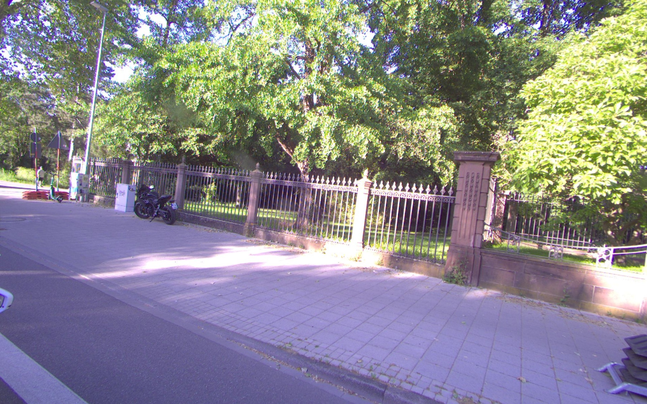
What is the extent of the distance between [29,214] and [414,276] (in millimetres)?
11921

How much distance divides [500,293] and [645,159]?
322 centimetres

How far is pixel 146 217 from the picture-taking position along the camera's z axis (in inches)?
460

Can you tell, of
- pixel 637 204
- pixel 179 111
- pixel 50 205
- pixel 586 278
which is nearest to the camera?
pixel 586 278

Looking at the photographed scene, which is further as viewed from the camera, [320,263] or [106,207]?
[106,207]

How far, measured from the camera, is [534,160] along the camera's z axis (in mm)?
5679

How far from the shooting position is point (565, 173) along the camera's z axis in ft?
16.9

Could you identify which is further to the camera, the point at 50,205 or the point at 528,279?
the point at 50,205

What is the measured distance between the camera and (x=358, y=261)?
8.27 m

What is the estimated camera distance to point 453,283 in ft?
23.1

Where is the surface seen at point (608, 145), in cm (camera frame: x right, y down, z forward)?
(397, -88, 466)

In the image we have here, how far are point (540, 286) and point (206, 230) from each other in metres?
9.10

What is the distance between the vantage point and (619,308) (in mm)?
5819

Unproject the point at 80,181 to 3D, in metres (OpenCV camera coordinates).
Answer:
(-11.01, -1.29, 14.95)

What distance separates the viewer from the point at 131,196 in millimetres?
13114

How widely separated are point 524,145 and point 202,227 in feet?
31.2

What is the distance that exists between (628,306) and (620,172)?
253cm

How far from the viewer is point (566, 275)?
621 cm

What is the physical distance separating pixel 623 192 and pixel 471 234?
253 centimetres

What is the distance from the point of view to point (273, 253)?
8.24 m

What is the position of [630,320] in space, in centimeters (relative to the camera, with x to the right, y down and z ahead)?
(526, 181, 572)

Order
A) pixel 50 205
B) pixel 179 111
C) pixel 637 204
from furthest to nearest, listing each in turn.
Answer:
pixel 50 205 > pixel 179 111 > pixel 637 204

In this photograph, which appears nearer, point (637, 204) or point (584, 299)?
point (584, 299)
